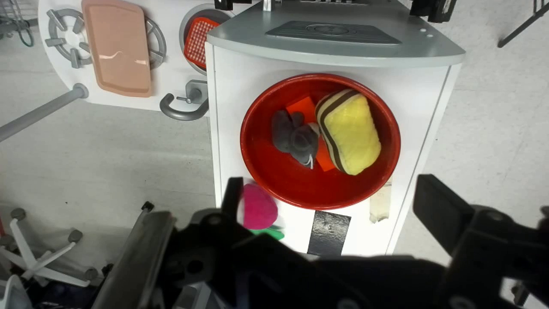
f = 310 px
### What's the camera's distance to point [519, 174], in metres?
1.211 m

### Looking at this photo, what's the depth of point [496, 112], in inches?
43.6 in

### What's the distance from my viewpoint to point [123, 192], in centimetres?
179.4 cm

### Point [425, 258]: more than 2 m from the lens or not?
nope

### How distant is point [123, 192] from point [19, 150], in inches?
24.0 in

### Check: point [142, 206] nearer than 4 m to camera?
yep

